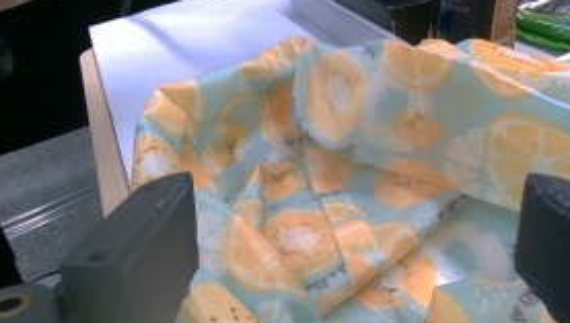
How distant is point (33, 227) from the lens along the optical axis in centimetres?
136.0

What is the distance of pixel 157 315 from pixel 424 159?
0.152 m

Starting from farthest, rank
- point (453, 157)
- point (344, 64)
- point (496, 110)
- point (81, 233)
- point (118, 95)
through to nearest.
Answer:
point (81, 233) > point (118, 95) > point (344, 64) > point (453, 157) > point (496, 110)

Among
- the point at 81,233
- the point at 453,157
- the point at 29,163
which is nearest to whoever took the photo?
the point at 453,157

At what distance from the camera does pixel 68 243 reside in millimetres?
1273

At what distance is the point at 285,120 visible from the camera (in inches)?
9.34

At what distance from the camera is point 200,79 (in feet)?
0.711

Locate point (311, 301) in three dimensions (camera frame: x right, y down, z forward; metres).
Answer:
(0.011, 0.054, 0.172)

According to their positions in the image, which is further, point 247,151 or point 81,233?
point 81,233

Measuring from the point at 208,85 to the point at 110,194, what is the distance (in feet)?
0.475

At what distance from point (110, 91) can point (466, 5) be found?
31.1 cm

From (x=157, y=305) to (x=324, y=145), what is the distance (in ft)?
0.503

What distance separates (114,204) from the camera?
30.6 centimetres

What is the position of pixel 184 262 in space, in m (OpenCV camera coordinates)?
(-0.021, 0.021, 0.094)

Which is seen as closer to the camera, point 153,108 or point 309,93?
point 153,108

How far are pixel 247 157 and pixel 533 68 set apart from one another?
13.7 cm

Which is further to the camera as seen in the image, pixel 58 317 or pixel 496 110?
pixel 496 110

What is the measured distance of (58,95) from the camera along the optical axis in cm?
140.3

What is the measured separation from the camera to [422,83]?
19.4 centimetres

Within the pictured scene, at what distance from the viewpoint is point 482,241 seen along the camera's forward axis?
0.189 meters

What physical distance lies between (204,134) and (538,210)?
0.159 metres

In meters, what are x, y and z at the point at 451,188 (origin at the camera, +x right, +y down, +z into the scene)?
(0.076, 0.012, 0.197)

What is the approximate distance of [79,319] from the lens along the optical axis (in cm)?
6.7
